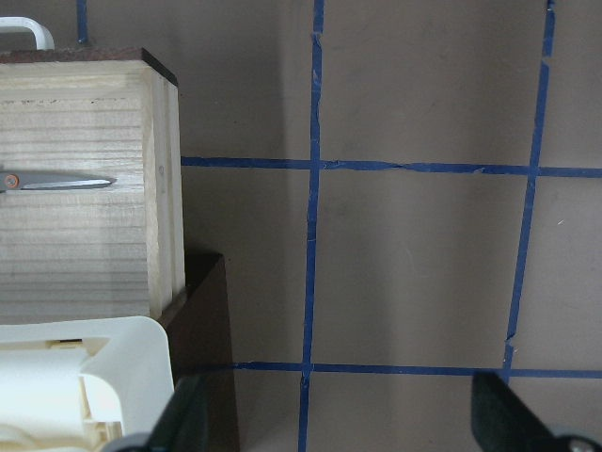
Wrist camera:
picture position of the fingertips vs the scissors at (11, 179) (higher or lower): lower
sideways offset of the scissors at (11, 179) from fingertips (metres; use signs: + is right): -0.254
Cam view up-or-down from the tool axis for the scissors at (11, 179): up
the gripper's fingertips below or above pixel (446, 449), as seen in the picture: above
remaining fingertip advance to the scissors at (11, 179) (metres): 0.208
